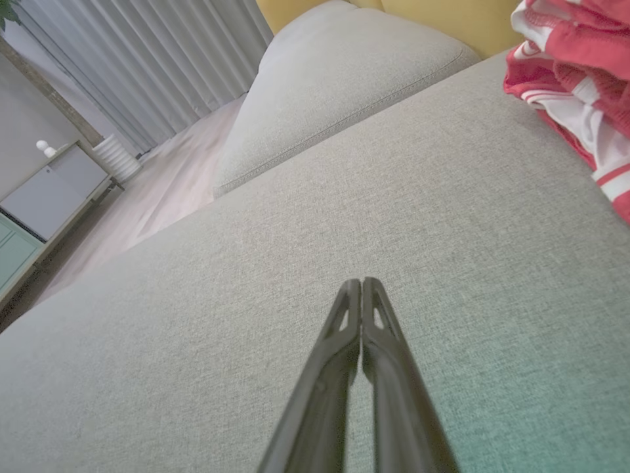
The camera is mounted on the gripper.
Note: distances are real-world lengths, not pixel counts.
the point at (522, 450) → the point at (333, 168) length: 27cm
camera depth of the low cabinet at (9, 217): 210cm
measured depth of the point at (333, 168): 32cm
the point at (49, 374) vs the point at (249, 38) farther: the point at (249, 38)
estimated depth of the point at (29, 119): 290cm
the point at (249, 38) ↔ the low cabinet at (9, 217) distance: 250cm
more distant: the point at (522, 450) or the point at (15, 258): the point at (15, 258)
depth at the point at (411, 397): 6cm
